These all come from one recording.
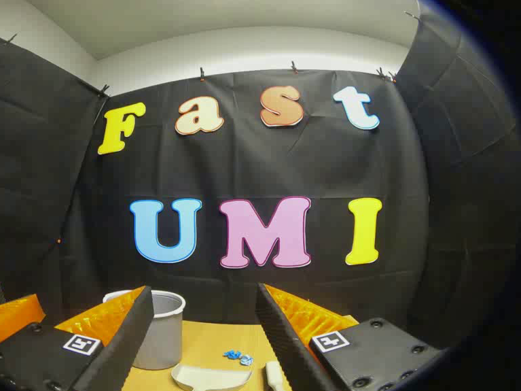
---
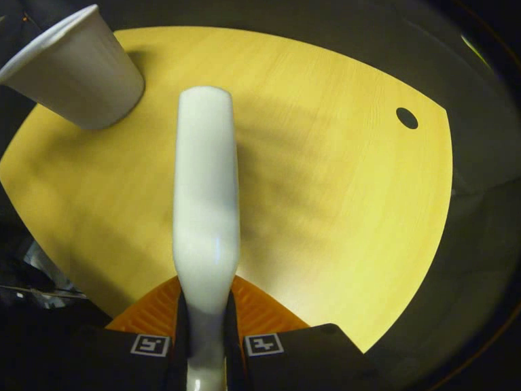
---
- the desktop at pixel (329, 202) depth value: 227 mm
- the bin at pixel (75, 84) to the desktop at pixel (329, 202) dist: 326 mm
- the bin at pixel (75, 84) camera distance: 150 mm
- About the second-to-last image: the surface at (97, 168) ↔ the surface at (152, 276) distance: 674 mm
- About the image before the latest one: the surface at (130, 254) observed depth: 820 mm
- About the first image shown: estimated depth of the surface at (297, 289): 805 mm
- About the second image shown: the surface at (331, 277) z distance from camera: 217 mm
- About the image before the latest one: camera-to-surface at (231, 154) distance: 912 mm
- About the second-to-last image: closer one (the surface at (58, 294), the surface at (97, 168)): The surface at (58, 294)
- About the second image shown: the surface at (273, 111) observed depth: 248 mm
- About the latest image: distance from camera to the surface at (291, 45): 277 mm
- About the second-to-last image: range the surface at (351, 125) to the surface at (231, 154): 605 mm
